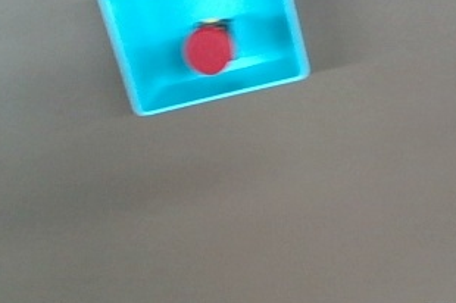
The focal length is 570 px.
Q: Quick check: width of the red button at pixel (209,47)? [centimeters]
A: ~3.8 cm
Q: What's the range from the camera to the red button at pixel (209,47)? [centimeters]
A: ~44.5 cm
